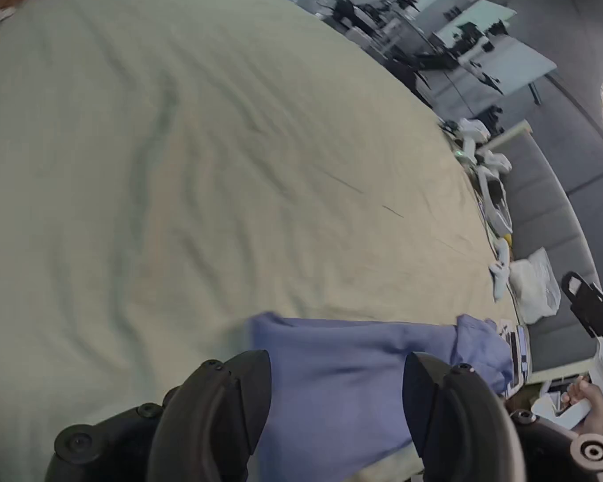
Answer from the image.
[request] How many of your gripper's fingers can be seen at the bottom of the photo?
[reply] Two fingers
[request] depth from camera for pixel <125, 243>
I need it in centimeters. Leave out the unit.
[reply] 15.5
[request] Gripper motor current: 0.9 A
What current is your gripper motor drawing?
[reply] My gripper motor is drawing 0.9 A.
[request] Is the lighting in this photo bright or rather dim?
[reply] The lighting is rather dim and muted.
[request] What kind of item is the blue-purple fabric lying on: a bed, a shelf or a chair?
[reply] Bed
